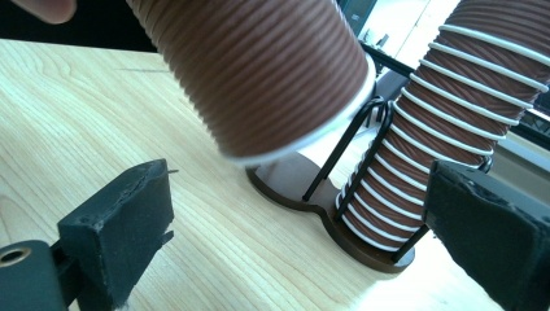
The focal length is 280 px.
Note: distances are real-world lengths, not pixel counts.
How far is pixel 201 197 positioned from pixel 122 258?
0.629 ft

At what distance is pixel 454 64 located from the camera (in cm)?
20.0

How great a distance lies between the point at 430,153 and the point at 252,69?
176mm

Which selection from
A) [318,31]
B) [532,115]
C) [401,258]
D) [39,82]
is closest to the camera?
[318,31]

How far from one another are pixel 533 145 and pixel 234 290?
4.994 feet

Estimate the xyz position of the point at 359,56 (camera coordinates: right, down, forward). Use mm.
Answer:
(37, -42, 119)

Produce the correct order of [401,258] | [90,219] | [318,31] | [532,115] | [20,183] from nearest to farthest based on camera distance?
[90,219]
[318,31]
[20,183]
[401,258]
[532,115]

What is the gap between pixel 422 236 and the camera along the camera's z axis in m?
0.25

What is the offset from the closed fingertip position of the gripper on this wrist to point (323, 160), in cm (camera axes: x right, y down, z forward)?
(6.6, -0.2, 31.0)

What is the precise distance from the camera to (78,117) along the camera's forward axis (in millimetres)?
278

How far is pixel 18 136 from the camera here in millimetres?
227

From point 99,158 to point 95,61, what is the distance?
0.762ft

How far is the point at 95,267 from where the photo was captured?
57 mm

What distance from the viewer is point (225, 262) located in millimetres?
205

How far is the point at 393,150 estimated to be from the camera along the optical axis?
23.4cm

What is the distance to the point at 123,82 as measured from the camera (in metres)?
0.38

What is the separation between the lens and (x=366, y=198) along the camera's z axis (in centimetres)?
25.8

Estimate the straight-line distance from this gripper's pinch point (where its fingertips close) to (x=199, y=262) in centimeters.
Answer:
12.3

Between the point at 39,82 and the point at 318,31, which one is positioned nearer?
the point at 318,31

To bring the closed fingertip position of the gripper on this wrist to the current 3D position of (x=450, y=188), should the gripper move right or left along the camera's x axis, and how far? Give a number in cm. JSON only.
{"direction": "right", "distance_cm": 4.2}

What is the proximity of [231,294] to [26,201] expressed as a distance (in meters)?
0.15

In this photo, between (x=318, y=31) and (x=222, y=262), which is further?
(x=222, y=262)

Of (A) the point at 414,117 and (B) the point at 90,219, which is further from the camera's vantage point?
(A) the point at 414,117

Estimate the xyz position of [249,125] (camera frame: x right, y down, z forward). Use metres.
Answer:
(-0.010, -0.012, 0.113)

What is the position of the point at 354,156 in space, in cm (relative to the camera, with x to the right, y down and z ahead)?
(13.8, 0.0, 47.8)

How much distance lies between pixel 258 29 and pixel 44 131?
0.25m

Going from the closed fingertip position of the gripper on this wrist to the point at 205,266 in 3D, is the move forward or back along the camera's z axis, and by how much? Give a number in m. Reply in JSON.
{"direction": "forward", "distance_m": 0.084}
